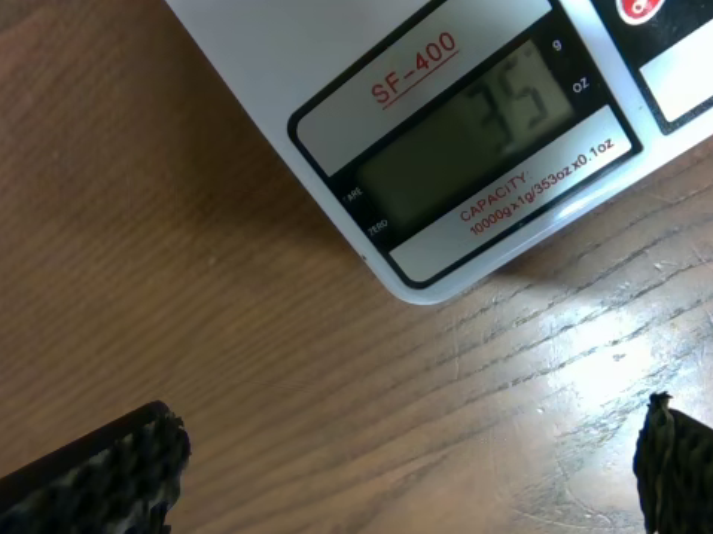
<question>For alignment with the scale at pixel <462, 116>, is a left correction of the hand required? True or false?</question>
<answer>False</answer>
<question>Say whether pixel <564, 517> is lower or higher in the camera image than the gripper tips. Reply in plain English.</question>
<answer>In the camera image, pixel <564, 517> appears lower than the gripper tips.</answer>
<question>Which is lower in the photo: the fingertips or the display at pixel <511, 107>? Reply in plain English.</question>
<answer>The fingertips are lower in the photo.</answer>
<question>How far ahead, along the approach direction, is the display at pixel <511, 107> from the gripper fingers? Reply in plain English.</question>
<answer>The axial distance from the jaws to the display at pixel <511, 107> is 1.9 in.</answer>
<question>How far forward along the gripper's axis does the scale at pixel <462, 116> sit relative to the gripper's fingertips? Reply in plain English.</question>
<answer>For the fingertips to be even with the scale at pixel <462, 116>, the arm must advance 1.9 in.</answer>
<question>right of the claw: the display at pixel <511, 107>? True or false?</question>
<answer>True</answer>
